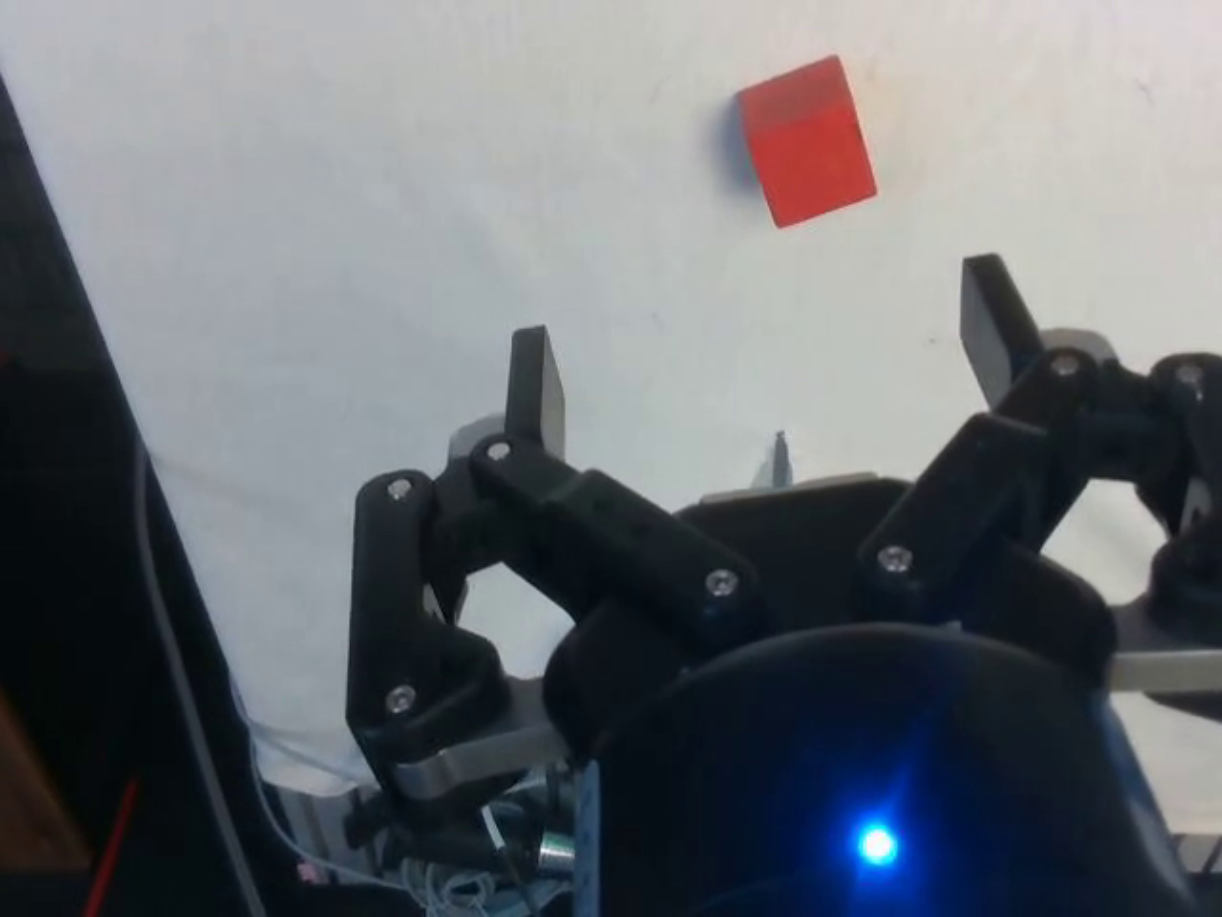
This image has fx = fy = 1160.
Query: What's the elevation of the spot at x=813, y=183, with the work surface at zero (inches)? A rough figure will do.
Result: About 2 inches.
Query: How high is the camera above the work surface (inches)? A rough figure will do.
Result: About 21 inches.
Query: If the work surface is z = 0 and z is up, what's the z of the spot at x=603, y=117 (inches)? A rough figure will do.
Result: About 0 inches.
